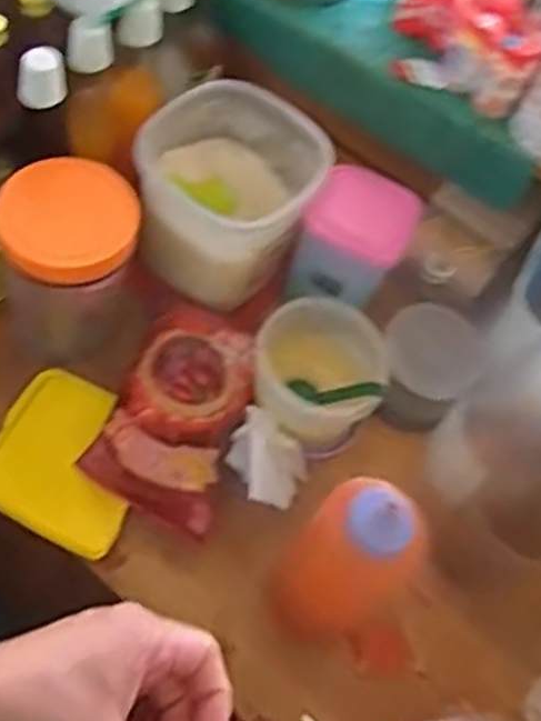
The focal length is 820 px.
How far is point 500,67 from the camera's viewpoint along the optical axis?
748mm

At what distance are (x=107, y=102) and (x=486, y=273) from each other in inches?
16.19

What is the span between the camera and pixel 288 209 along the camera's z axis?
749mm

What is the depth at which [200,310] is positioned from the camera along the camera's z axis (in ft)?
2.771

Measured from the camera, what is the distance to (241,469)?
30.38 inches

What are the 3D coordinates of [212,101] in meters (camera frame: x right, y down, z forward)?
(-0.055, -0.260, 0.796)

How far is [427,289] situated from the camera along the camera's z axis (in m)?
0.857

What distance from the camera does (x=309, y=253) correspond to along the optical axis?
2.759 ft

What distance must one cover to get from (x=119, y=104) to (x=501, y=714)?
0.629 metres

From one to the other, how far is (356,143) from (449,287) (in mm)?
300

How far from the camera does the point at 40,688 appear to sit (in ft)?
1.280

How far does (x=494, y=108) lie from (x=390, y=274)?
0.190 metres

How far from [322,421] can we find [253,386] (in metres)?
0.074

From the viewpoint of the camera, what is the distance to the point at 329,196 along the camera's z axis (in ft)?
2.677

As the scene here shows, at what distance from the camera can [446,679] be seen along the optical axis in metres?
0.773

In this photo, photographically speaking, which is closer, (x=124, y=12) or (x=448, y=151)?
(x=124, y=12)

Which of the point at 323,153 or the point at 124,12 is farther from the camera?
the point at 323,153

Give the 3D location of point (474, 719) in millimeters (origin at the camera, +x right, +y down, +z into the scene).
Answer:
(152, 269, 748)

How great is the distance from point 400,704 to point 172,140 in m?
0.517

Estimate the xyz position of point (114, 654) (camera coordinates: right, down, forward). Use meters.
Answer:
(-0.075, 0.134, 0.415)
